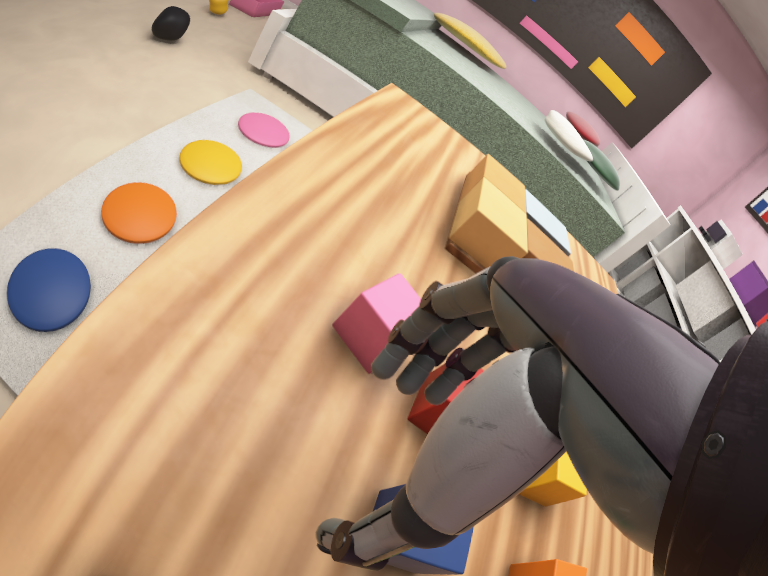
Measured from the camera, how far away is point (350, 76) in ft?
6.197

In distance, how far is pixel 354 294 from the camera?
37.0 cm

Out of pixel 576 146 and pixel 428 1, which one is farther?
pixel 428 1

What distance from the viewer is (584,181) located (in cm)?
206.1

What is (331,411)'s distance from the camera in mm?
287

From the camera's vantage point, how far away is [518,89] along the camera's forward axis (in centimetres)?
301.9

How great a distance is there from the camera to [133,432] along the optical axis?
196 mm

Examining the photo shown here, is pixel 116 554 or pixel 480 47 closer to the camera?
pixel 116 554

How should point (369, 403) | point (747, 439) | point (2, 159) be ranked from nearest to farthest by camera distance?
point (747, 439)
point (369, 403)
point (2, 159)

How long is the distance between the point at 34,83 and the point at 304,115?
4.899 ft

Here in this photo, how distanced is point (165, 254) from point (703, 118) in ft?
13.746

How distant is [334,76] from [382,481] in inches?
83.77

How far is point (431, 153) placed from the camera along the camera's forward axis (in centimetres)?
66.5

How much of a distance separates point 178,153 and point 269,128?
50.3cm

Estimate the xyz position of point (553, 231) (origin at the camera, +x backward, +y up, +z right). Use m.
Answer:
(-0.587, 0.093, 0.280)

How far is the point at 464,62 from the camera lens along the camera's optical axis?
2.134 m

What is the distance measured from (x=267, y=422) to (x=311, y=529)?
0.083 metres

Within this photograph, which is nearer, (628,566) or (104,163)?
(628,566)

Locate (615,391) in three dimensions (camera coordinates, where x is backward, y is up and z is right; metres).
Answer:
(-0.058, -0.018, 0.041)

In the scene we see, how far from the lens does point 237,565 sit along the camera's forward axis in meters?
0.184

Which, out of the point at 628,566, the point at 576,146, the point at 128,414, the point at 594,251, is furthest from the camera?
the point at 594,251

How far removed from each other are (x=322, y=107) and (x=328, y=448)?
7.080 ft

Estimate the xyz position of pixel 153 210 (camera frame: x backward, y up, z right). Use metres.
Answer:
(-1.096, 0.257, -0.763)
